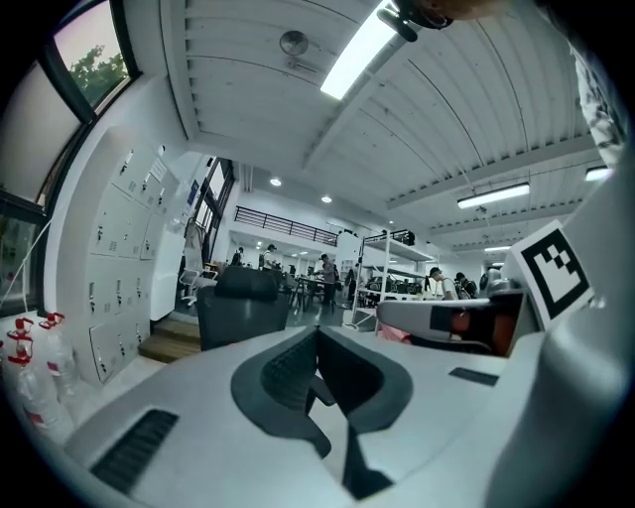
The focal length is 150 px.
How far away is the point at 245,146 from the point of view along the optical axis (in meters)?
1.877

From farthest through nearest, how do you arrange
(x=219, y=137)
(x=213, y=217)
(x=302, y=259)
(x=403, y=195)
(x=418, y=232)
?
(x=302, y=259) → (x=213, y=217) → (x=418, y=232) → (x=403, y=195) → (x=219, y=137)

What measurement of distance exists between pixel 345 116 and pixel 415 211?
2787mm

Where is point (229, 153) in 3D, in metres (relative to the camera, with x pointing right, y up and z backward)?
(-1.321, 1.532, -1.831)

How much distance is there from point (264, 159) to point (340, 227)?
430.1 centimetres

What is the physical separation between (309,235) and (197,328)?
15.234 ft

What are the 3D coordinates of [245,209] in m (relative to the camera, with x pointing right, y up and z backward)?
(-2.523, 1.578, -4.893)

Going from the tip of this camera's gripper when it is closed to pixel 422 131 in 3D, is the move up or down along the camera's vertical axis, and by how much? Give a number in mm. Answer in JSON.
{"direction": "up", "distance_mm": 1493}

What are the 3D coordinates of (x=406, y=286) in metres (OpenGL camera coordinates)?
(1.622, -0.579, -2.482)

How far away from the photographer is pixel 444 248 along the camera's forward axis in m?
4.197

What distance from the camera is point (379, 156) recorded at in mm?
1855

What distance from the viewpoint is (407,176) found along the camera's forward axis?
209.7cm

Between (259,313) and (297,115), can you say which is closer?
(259,313)

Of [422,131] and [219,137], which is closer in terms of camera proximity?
[422,131]

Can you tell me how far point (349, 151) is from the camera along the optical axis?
1.888 m

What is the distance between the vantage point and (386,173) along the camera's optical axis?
215.9 centimetres

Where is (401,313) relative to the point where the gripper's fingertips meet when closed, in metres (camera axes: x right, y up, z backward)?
(0.065, 0.002, -0.007)

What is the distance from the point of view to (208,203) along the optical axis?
12.843ft

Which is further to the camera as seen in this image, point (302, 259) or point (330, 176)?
point (302, 259)

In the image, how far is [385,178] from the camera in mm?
2291

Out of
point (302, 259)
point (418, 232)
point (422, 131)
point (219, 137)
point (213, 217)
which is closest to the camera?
point (422, 131)

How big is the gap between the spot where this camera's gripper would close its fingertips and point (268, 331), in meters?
0.847

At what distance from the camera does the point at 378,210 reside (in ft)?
9.816

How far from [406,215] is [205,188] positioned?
16.909 feet

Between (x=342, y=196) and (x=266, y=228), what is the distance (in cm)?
336.8

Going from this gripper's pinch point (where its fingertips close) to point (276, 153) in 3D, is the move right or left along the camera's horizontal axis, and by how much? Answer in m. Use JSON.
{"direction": "left", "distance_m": 0.648}

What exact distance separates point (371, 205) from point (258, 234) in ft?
12.798
